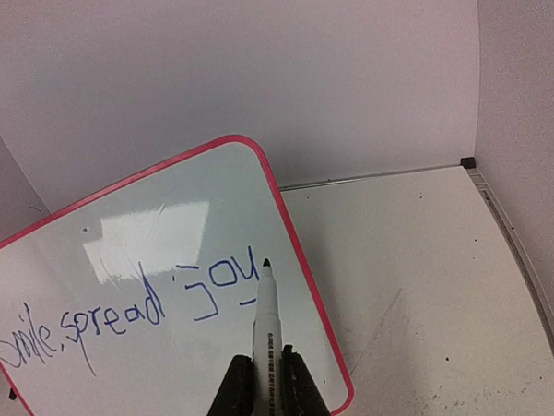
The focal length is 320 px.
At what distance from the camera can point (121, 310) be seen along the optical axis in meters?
0.233

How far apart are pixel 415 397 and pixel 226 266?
24.4cm

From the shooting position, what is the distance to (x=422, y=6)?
39.9 centimetres

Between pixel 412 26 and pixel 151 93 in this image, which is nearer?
pixel 412 26

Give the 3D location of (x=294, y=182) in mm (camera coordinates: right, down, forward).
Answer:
(36, -54, 659)

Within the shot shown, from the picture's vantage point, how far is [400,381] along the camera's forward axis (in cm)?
29.2

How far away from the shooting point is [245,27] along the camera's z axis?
465 millimetres

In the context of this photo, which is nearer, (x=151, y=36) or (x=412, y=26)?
(x=412, y=26)

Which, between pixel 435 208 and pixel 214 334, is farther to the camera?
pixel 435 208

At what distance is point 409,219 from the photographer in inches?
18.63

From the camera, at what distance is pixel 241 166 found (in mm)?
233

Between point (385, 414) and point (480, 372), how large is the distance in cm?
11.6

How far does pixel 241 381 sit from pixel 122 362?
22.7 cm

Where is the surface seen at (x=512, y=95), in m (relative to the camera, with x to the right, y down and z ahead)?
(0.344, -0.162, 0.355)

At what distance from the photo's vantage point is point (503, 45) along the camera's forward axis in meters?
0.343

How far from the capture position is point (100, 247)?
0.226 meters

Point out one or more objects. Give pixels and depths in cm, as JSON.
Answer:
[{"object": "marker", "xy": [266, 341], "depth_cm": 9.5}]

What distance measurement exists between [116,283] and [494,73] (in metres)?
0.577
